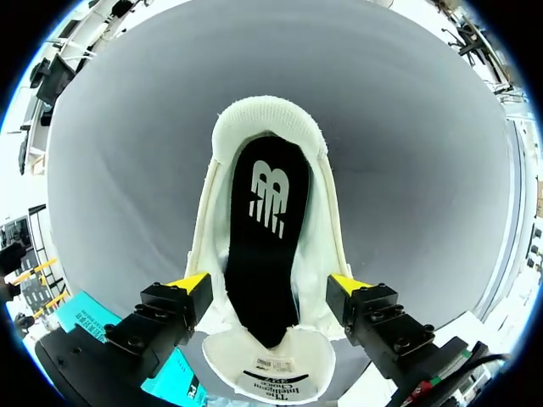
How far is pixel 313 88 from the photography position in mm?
156

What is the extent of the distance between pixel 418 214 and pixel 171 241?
313 mm

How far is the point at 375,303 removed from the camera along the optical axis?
61mm

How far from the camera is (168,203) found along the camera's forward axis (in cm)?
18.9

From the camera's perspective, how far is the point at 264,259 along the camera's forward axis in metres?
0.14

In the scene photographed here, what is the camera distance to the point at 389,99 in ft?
0.49

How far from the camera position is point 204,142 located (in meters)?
0.17

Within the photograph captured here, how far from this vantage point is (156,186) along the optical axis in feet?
0.61

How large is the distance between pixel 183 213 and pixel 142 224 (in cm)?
7.4

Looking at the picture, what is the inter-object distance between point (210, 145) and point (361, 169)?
0.16 meters

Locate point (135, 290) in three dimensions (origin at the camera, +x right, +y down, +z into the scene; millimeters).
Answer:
(-235, 144, 222)

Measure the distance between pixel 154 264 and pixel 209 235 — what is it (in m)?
0.17

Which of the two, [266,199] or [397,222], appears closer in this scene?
[266,199]

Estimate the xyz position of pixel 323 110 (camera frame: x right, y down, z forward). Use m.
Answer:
(0.055, -0.100, 0.160)

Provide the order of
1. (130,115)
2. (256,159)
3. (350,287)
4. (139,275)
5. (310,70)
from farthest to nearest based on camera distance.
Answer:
(139,275)
(130,115)
(310,70)
(256,159)
(350,287)

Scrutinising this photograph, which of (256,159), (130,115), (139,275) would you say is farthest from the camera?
(139,275)

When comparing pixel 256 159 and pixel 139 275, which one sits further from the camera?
pixel 139 275

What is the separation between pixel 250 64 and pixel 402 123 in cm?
19.1

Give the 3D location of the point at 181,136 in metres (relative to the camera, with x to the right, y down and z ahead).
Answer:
(-0.101, -0.081, 0.174)

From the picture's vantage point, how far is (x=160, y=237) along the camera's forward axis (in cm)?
19.7

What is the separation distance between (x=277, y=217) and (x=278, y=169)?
0.04 metres

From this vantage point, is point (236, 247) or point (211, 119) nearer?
point (236, 247)

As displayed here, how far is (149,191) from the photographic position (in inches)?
7.40
